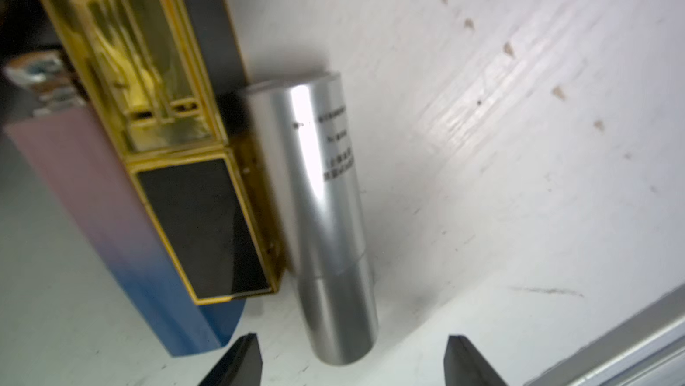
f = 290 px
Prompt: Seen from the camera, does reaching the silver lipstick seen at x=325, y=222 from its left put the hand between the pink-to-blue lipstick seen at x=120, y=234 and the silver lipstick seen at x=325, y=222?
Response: yes

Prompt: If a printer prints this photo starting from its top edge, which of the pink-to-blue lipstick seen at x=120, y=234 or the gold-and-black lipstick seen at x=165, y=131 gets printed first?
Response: the gold-and-black lipstick

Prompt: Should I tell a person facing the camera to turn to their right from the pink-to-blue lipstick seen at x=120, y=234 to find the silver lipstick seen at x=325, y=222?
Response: no

